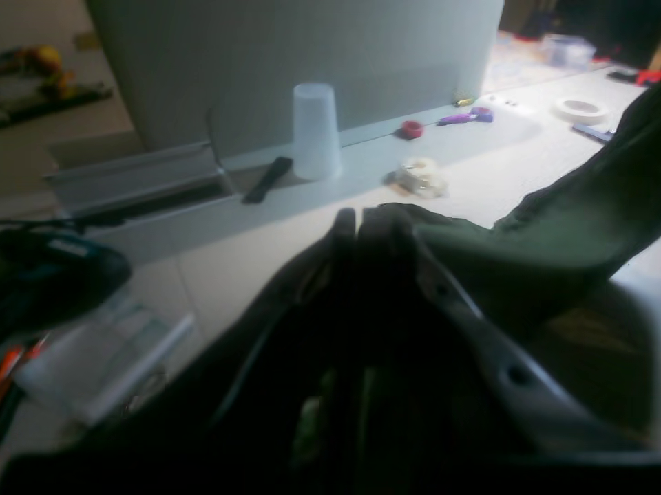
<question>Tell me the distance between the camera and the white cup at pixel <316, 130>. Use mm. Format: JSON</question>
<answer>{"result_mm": 606}</answer>
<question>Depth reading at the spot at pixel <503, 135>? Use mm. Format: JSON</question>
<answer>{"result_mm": 736}</answer>
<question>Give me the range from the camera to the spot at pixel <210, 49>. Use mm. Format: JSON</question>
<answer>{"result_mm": 572}</answer>
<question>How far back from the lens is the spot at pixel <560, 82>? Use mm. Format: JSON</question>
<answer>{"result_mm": 961}</answer>
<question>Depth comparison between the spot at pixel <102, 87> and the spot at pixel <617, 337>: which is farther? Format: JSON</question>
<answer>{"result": "spot at pixel <102, 87>"}</answer>
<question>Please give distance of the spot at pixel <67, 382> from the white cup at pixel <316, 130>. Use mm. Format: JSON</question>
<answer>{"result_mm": 449}</answer>
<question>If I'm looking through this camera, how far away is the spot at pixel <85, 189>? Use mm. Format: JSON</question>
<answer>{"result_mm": 598}</answer>
